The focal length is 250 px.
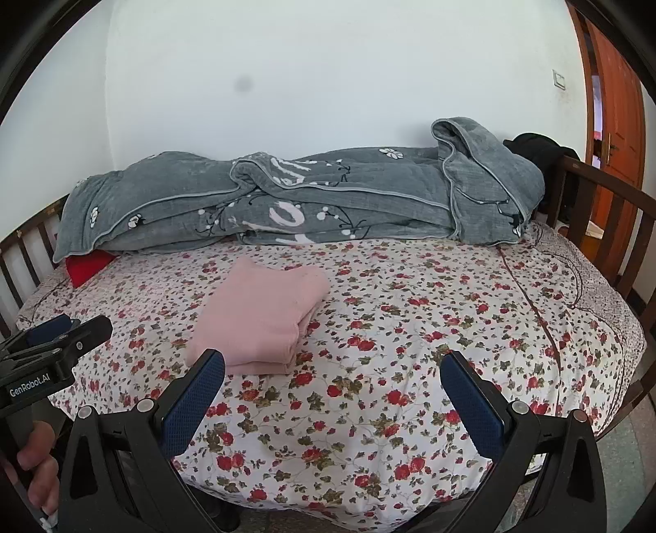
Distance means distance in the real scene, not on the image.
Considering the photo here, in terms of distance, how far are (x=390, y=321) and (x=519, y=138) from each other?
0.795m

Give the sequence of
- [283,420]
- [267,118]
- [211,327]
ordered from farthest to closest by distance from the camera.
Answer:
[267,118], [211,327], [283,420]

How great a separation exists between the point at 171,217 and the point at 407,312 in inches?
27.63

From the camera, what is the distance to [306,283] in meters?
0.429

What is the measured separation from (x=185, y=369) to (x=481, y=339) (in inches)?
18.49

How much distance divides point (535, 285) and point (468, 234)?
23.6 centimetres

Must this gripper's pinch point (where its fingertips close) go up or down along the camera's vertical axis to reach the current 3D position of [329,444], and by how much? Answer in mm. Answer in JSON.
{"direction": "down", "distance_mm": 159}

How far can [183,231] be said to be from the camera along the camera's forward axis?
2.184ft

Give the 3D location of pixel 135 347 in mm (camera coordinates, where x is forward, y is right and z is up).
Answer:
(367, -382, -132)

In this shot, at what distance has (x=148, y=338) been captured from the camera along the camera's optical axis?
38.9cm

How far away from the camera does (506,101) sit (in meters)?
0.674

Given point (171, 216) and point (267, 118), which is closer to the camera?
point (171, 216)

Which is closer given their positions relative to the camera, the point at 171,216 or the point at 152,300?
the point at 152,300

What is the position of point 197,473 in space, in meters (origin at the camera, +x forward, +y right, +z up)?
(0.220, -0.177, -0.252)

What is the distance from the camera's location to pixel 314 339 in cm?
38.1

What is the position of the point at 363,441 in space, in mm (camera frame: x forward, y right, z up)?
(253, 36, -191)

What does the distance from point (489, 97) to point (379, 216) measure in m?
0.780

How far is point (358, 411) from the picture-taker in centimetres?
28.0

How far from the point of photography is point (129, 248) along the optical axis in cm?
68.5

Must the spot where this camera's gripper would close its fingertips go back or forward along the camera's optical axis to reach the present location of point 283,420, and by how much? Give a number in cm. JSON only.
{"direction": "forward", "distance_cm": 14.7}

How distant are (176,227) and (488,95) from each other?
49.73 inches

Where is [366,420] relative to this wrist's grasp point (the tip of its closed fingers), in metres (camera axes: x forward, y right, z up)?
(0.141, 0.040, -0.134)

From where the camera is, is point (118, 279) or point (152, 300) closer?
point (152, 300)

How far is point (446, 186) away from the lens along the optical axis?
0.614m

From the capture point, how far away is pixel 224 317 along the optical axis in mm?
360

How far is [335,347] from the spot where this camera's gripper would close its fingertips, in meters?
0.240

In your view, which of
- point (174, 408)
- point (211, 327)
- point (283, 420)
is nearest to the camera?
point (174, 408)
